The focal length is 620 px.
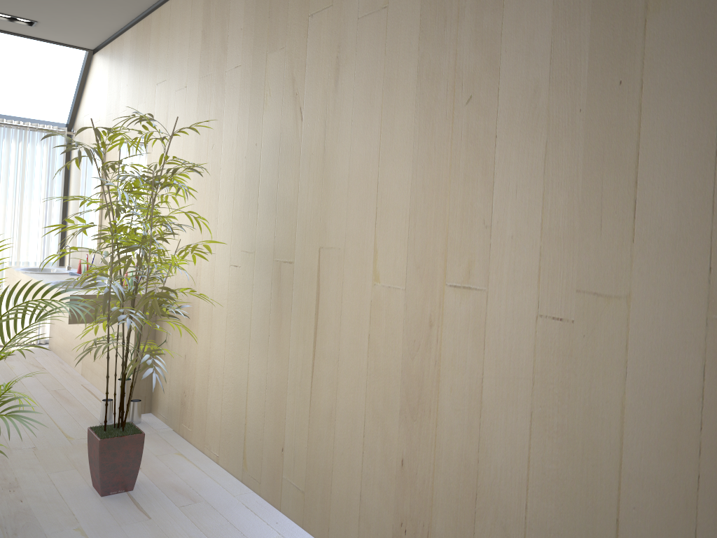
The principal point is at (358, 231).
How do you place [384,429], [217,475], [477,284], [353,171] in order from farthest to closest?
[217,475]
[353,171]
[384,429]
[477,284]

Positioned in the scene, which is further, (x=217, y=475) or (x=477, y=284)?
(x=217, y=475)

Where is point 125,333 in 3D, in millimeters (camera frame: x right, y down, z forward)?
(-1535, 672, 4088)

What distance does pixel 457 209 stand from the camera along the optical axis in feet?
6.48

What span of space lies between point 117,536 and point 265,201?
152cm

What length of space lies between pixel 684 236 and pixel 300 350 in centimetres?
166

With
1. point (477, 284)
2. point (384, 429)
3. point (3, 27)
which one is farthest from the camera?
point (3, 27)

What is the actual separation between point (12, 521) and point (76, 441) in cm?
95

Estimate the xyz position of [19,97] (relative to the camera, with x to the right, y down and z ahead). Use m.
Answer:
(-7.99, -3.17, 14.60)

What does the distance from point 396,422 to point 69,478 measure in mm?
1770

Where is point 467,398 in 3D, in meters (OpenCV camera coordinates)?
(0.33, 0.51, 1.90)

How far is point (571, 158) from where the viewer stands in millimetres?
1658

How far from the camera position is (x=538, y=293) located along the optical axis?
5.64 ft

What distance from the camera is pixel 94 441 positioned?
2.78m

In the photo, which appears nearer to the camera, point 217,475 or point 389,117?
point 389,117

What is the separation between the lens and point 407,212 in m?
2.16

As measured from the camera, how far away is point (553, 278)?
1.68 metres

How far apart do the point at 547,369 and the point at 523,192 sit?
50cm

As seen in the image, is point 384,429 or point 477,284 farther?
point 384,429

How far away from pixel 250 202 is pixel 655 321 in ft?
6.80

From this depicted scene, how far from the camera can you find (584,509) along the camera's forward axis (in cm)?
158

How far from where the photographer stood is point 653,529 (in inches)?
56.6

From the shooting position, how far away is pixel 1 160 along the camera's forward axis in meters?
5.62
